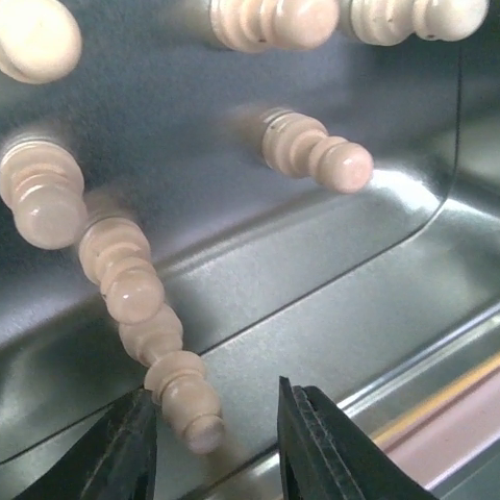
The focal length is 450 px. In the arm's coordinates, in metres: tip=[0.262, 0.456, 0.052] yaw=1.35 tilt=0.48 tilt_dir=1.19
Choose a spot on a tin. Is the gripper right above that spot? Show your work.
Tin: pixel (399, 260)
Spot straight below the gripper: (226, 412)
Offset right in the picture ≈ 0.078 m
Offset up in the picture ≈ 0.000 m
Picture right, in the arm's axes = (cos(yaw), sin(yaw)) = (cos(1.35), sin(1.35)) = (0.219, 0.976)
Picture up, in the arm's axes = (-sin(yaw), cos(yaw)) = (-0.976, 0.219)
Move = offset right · picture right + offset up · picture up = 0.078 · (0.219, 0.976) + 0.000 · (-0.976, 0.219) = (0.017, 0.076) m
Target = tip + move = (0.262, 0.456) + (0.017, 0.076) = (0.279, 0.532) m
Distance to move = √(0.017² + 0.076²) = 0.078 m
Lined up (within 0.02 m)? 0.078 ≥ 0.02, so no
